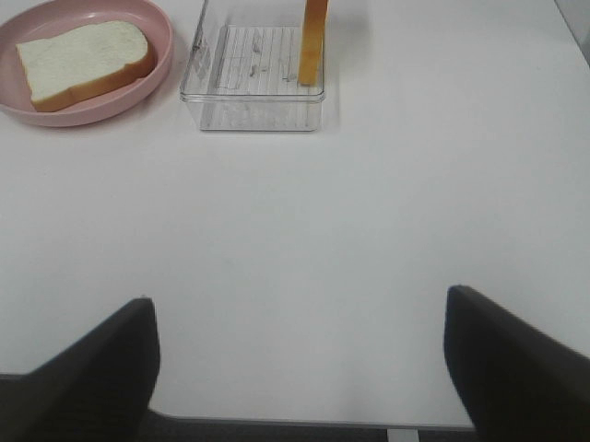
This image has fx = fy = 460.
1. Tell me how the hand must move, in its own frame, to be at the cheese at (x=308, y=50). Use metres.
right 0.020 m, up 0.053 m, forward 0.368 m
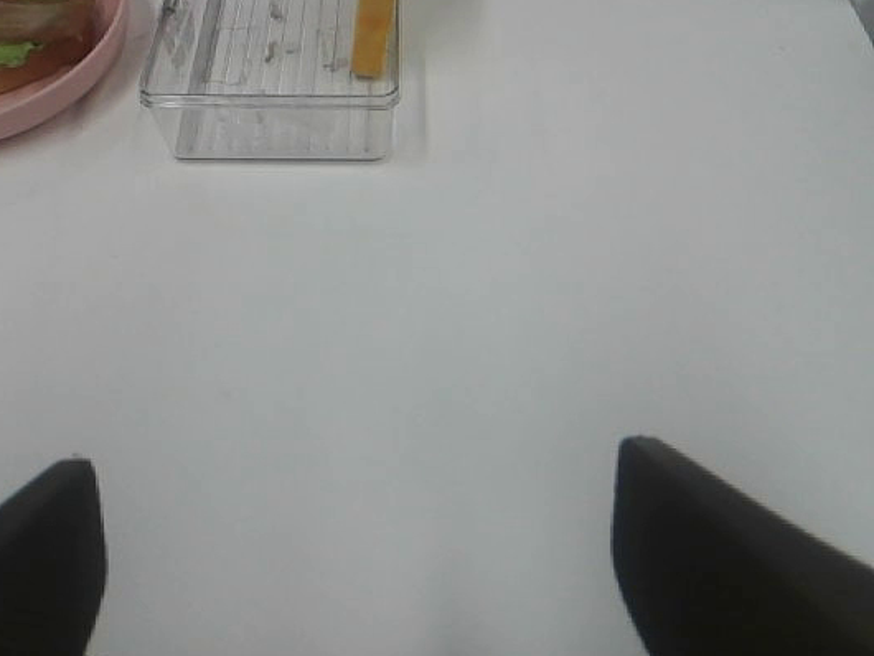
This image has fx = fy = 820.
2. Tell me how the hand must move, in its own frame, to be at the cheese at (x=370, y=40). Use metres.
right 0.021 m, up 0.040 m, forward 0.376 m
